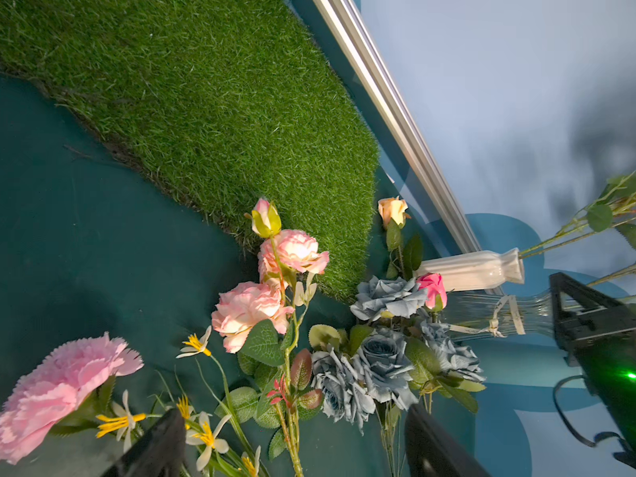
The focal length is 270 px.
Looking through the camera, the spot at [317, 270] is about 25 cm away.
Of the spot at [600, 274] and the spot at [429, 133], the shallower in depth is the spot at [429, 133].
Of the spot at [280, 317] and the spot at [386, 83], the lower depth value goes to the spot at [280, 317].
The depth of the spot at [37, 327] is 15 cm.
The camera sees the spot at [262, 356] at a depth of 20 cm.
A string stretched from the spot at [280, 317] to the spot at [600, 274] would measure 77 cm.
